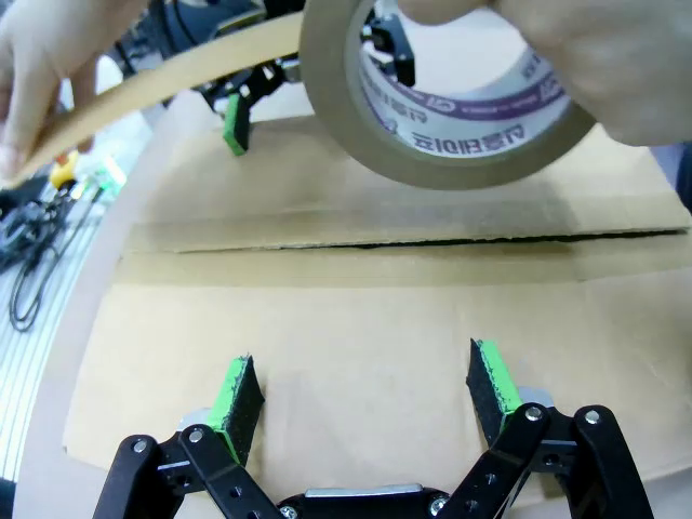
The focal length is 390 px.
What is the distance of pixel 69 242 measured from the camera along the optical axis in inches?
23.41

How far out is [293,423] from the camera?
137 millimetres

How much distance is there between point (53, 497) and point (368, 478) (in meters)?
0.295

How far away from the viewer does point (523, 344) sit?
140 mm

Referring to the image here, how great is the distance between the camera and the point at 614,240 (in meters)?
0.165

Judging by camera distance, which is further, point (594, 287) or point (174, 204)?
point (174, 204)

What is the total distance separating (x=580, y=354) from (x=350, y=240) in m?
0.116

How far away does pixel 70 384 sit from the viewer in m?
0.286

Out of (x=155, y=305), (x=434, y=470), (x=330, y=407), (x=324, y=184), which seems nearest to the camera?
(x=434, y=470)

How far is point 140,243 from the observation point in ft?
0.705

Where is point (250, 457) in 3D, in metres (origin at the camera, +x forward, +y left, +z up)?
(0.132, 0.035, -0.070)

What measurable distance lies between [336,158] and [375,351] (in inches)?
4.98

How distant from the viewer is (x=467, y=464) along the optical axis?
0.118 metres

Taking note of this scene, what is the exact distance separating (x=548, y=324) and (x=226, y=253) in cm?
15.7

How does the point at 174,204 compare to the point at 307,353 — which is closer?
the point at 307,353

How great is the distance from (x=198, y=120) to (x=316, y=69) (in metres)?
0.455

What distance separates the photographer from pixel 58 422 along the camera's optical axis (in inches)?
10.42

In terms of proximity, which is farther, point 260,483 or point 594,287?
point 594,287

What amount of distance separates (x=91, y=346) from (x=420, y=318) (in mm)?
168

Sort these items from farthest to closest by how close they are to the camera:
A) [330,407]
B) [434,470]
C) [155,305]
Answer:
[155,305] > [330,407] > [434,470]

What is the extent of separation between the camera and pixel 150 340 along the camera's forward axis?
17.4 centimetres

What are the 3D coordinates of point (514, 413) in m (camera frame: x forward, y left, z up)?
(0.092, -0.044, -0.038)

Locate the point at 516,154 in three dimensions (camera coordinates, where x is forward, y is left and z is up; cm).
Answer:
(13.9, -6.6, 4.4)
